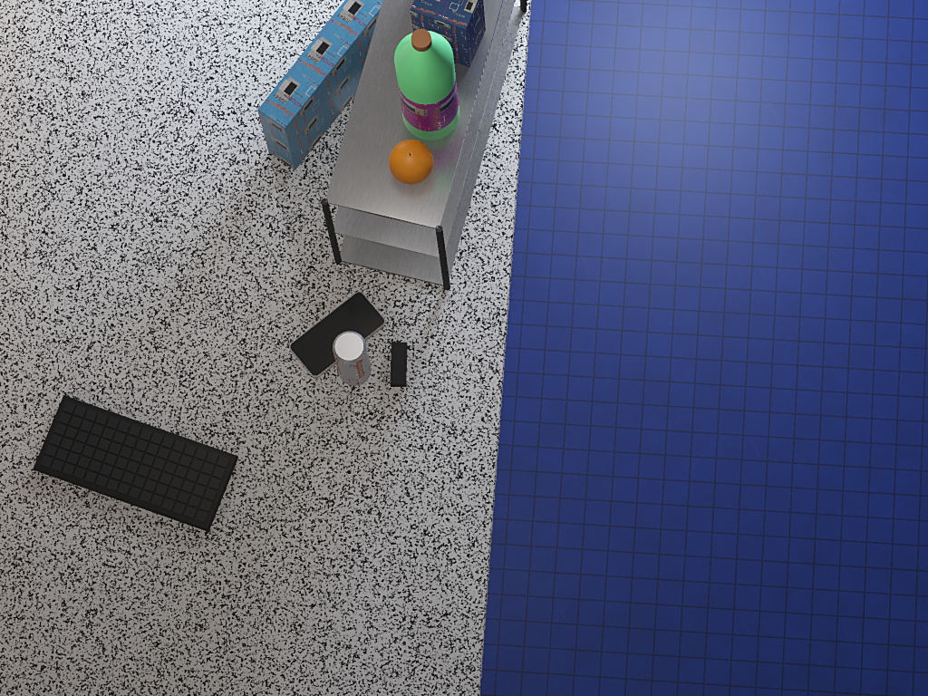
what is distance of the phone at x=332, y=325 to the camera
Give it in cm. Roughly 549 cm.
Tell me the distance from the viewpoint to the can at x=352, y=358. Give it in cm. I'd say 534 cm.
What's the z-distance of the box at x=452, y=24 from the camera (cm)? It's roughly 516 cm from the lens.
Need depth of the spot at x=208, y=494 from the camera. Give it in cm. The camera is 541 cm from the spot at x=208, y=494.
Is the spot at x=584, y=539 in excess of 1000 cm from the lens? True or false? False.
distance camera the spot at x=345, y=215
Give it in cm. The depth is 540 cm.
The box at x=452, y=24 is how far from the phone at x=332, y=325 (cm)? It's about 60 cm.
